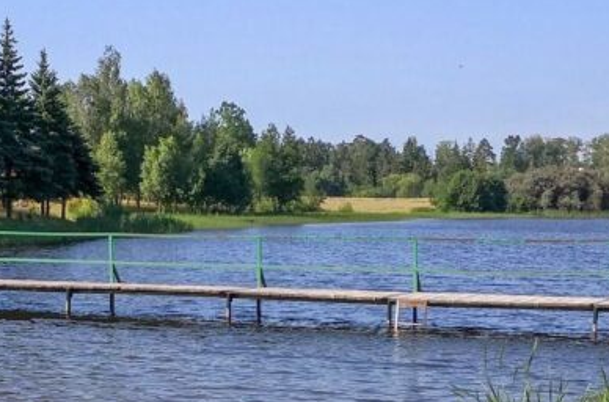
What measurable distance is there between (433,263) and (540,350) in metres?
30.0

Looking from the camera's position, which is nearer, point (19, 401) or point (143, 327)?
point (19, 401)

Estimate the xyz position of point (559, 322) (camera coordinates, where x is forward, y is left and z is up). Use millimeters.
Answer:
(23704, -4568, -2203)

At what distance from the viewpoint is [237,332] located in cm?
2134

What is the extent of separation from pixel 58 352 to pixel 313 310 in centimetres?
860

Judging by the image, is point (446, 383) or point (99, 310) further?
point (99, 310)

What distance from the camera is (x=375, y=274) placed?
38.6 meters

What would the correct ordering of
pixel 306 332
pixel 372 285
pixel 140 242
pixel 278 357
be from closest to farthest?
pixel 278 357 < pixel 306 332 < pixel 372 285 < pixel 140 242

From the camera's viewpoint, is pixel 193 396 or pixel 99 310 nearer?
pixel 193 396

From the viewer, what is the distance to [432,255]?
2103 inches

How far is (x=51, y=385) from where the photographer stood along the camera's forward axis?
14744mm

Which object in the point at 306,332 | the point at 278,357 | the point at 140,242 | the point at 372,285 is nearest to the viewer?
the point at 278,357

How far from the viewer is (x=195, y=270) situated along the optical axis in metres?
37.4

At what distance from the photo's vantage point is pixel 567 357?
59.7 feet

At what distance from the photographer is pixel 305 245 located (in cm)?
5449

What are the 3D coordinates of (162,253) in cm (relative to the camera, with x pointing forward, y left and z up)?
(4759, 525, -194)

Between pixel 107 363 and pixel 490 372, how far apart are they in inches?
196

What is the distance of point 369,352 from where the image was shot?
18.4 m

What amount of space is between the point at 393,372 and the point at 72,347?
5.27 meters

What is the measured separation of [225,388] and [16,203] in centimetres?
5738

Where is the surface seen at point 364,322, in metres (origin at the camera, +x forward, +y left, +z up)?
(23.32, -1.08, -2.19)

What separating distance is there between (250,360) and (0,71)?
50.3m

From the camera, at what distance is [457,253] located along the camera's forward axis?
51.4 m
